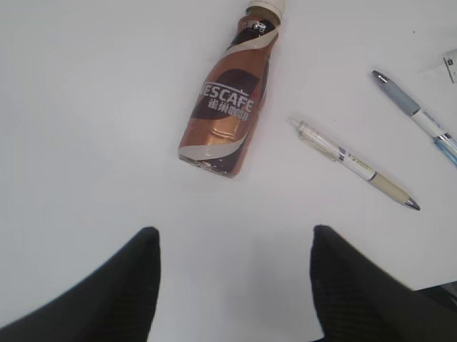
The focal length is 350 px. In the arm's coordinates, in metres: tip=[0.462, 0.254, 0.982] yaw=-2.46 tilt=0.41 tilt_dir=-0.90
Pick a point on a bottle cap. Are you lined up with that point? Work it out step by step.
Bottle cap: at (278, 11)
Going straight down, the gripper lands at: (230, 199)
Offset right in the image ≈ 0.041 m
Offset up in the image ≈ 0.171 m
Image right, in the arm's axes = (cos(yaw), sin(yaw)) = (cos(-2.46), sin(-2.46)) = (-0.777, -0.630)
Image up, in the arm's axes = (-sin(yaw), cos(yaw)) = (0.630, -0.777)
Move = offset right × image right + offset up × image up = 0.041 × (-0.777, -0.630) + 0.171 × (0.630, -0.777) = (0.076, -0.159) m
Target = tip + move = (0.462, 0.254) + (0.076, -0.159) = (0.538, 0.095) m
Length of the move = √(0.076² + (-0.159)²) = 0.176 m
Lined up (within 0.02 m)? 0.176 ≥ 0.02, so no
